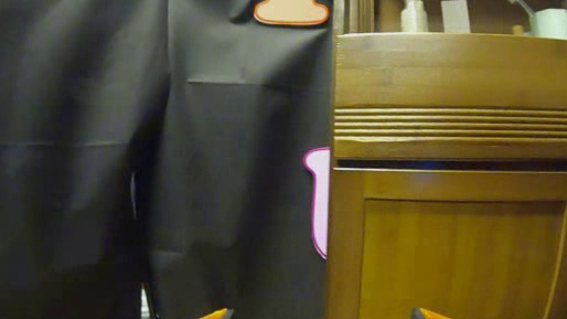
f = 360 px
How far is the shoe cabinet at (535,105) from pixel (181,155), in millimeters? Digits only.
587
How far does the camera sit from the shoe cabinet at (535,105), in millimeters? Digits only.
264
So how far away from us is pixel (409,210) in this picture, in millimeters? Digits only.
311
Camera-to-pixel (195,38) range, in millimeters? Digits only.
692
